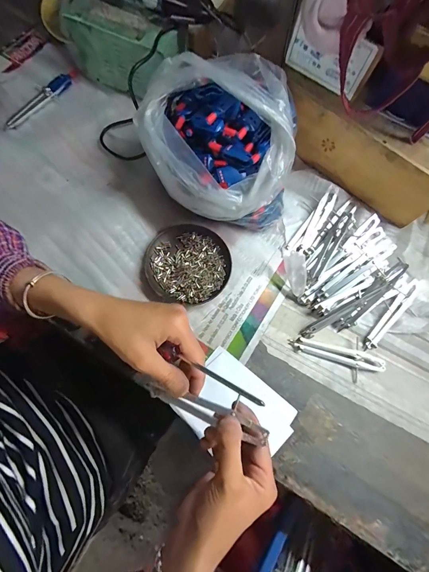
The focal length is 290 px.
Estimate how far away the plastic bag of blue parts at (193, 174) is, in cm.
38.6
